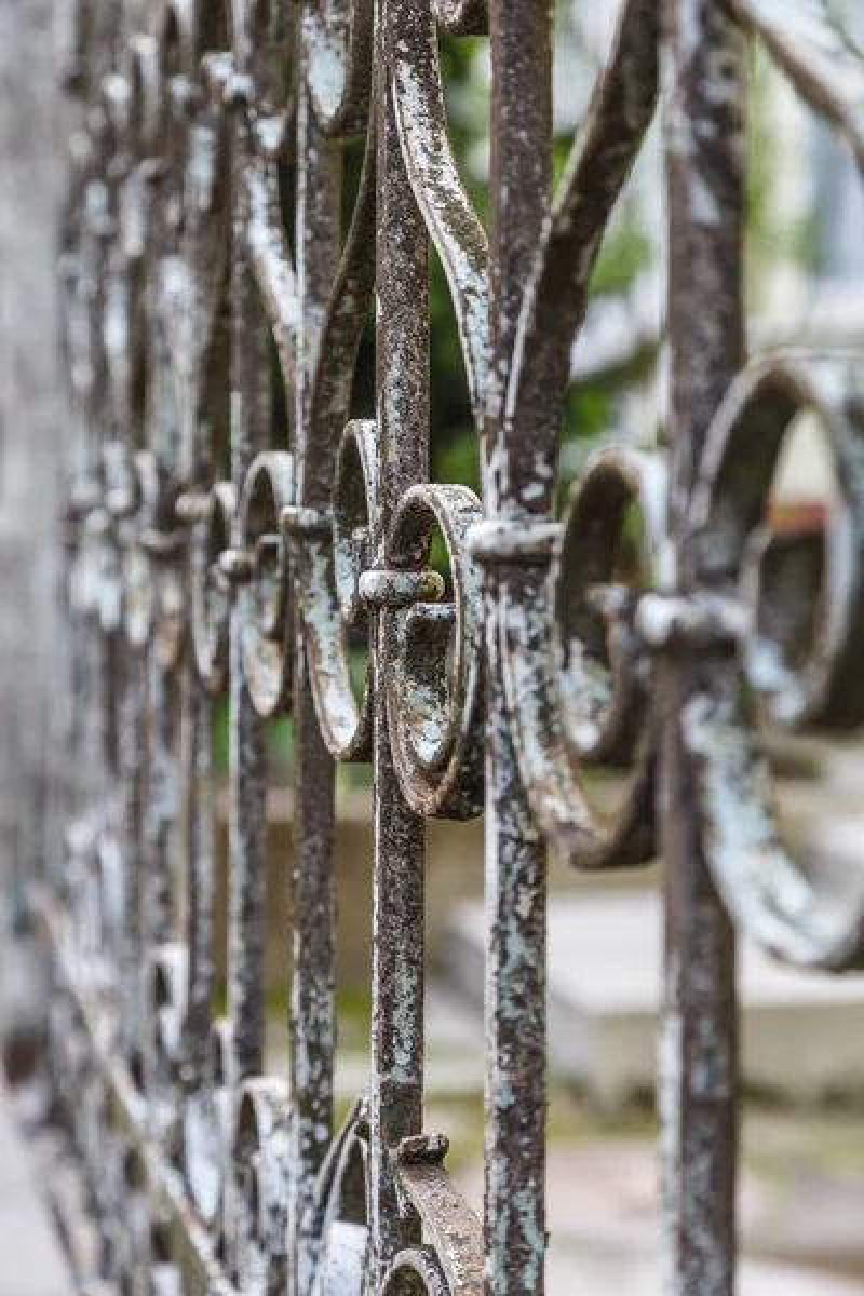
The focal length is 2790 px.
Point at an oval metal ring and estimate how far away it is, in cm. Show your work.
Position in the image: (586, 668)
Edges: (577, 867), (595, 456)
Span in pixels = sqrt((595 - 577)^2 + (867 - 456)^2) = 411 px
Actual span: about 10.2 cm
Depth = focal length * actual span / span in pixels = 2790 * 10.2 / 411 = 69.2 cm
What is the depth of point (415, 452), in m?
0.836
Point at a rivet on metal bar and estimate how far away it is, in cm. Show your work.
Position in the image: (692, 621)
Edges: (636, 621), (750, 618)
Span in pixels = sqrt((750 - 636)^2 + (621 - 618)^2) = 114 px
Actual span: about 2.6 cm
Depth = focal length * actual span / span in pixels = 2790 * 2.6 / 114 = 63.6 cm
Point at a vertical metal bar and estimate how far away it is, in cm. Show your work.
Position in the image: (307, 724)
Edges: (307, 93), (307, 1286)
Span in pixels = 1286 - 93 = 1193 px
Actual span: about 40.5 cm
Depth = focal length * actual span / span in pixels = 2790 * 40.5 / 1193 = 94.7 cm
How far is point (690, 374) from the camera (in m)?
0.640
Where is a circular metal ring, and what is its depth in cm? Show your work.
Position in the image: (342, 592)
Edges: (333, 757), (351, 424)
Span in pixels = sqrt((351 - 333)^2 + (757 - 424)^2) = 333 px
Actual span: about 10.8 cm
Depth = focal length * actual span / span in pixels = 2790 * 10.8 / 333 = 90.5 cm
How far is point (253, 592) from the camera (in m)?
1.035
